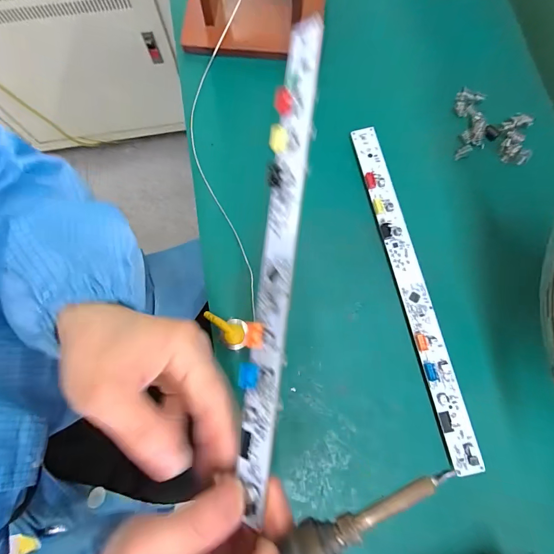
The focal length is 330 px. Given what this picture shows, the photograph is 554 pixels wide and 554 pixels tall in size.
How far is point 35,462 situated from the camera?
24.8cm

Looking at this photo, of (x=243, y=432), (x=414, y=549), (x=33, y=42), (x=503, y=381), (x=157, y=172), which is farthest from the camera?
(x=157, y=172)

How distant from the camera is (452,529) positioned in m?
0.250

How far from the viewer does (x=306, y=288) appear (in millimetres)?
279

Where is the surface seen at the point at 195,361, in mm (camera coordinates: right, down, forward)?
(-47, 49, 191)

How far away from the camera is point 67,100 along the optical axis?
85.6 centimetres

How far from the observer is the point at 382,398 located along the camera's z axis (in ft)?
0.867

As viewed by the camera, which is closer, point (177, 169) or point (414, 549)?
point (414, 549)

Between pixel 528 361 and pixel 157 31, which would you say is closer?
pixel 528 361

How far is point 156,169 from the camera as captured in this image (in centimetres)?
110.4

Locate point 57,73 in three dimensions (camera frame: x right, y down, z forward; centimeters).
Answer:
(-52.7, -49.0, 79.2)

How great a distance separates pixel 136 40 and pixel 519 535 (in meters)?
1.013

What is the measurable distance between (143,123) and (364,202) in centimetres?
92.8

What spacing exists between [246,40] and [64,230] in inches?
10.69

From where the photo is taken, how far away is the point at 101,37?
2.414ft

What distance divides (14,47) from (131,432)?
3.088 feet

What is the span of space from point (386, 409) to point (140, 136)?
1094 mm

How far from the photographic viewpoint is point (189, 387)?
188 mm

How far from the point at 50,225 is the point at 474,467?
1.126ft

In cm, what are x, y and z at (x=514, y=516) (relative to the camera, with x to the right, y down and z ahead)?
(18.0, 18.1, 25.4)

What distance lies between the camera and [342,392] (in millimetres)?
268

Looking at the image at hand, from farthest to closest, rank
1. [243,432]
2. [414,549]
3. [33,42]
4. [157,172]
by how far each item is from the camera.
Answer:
[157,172], [33,42], [414,549], [243,432]

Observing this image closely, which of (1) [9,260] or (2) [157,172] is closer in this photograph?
(1) [9,260]
